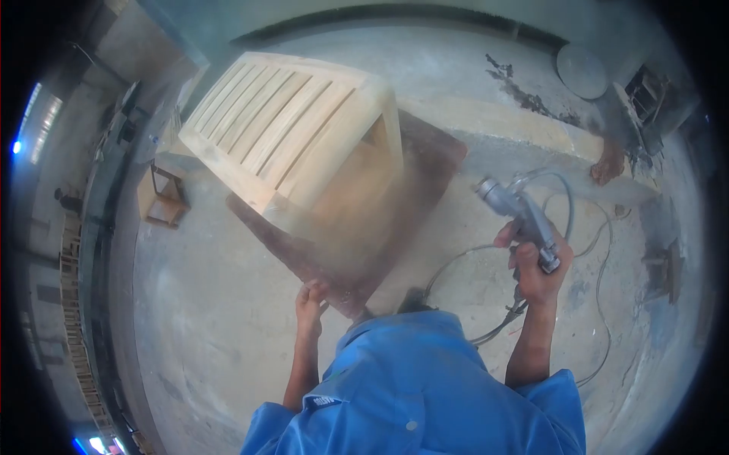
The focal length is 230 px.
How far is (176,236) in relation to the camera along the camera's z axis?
1.79m

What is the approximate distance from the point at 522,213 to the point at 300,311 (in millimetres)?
445

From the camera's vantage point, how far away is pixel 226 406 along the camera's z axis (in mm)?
1350

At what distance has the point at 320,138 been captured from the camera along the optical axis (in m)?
0.33

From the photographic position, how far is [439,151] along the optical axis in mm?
778

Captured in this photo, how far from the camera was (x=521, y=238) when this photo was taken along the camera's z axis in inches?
8.27

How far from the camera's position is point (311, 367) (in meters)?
0.41

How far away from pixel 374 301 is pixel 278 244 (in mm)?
712

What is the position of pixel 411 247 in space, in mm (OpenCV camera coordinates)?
(264, 111, 1373)

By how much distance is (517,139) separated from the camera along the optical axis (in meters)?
0.93

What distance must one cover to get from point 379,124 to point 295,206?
9.31 inches

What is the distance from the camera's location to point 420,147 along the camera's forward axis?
0.80 metres

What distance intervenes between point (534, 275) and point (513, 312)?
0.855 ft

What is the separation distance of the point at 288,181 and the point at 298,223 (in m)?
0.06

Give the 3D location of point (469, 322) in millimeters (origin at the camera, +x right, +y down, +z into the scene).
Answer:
(609, 555, 1213)

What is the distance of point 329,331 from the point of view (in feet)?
4.58

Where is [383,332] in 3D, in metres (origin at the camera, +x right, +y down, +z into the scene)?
(0.032, 0.202, 0.423)
